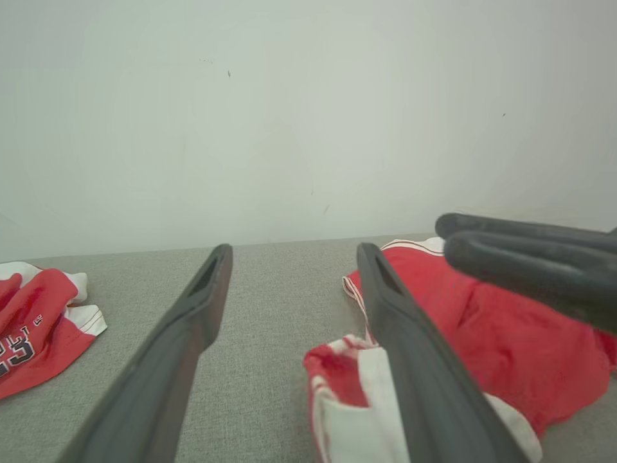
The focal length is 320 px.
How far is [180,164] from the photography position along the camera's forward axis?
55.5 centimetres

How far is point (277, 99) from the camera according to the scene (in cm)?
55.8

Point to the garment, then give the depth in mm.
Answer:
(490, 321), 265 mm

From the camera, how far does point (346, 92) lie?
0.583 m

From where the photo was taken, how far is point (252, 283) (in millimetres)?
363

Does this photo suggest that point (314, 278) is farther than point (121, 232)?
No

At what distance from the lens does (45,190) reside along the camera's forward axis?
1.676 feet

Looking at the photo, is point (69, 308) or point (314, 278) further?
point (314, 278)

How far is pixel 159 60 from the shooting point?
491mm

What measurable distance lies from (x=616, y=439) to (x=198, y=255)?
1.495 ft

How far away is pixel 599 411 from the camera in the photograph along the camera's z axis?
0.787 ft

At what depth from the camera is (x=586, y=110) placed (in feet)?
2.370

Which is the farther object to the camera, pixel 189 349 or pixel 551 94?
pixel 551 94

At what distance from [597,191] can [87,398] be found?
1.134 metres

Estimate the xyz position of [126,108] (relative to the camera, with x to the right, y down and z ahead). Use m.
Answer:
(-0.302, -0.204, 0.502)

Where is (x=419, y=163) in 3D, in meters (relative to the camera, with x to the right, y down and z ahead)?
(0.235, -0.143, 0.674)

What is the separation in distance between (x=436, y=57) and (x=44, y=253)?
82.7 cm

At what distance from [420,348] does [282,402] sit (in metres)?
0.190
